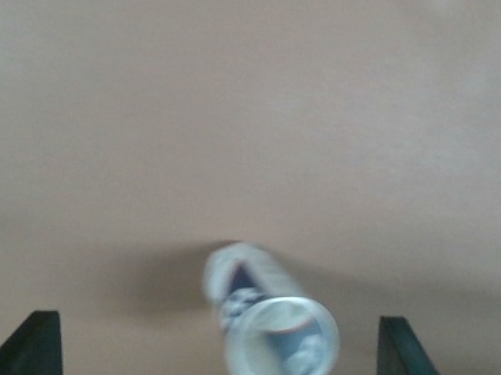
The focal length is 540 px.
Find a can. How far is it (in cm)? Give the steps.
Position in the image: (260, 295)
Edges: (222, 332), (318, 303)
Size in pixels = √((318 − 222)² + (332 − 303)²) = 100 px
Real size ≈ 7.7 cm
Depth = focal length × real size / size in pixels = 540 × 7.7 / 100 = 41.6 cm
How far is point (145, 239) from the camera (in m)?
0.576
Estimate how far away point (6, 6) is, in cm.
54.3
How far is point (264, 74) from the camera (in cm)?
59.7
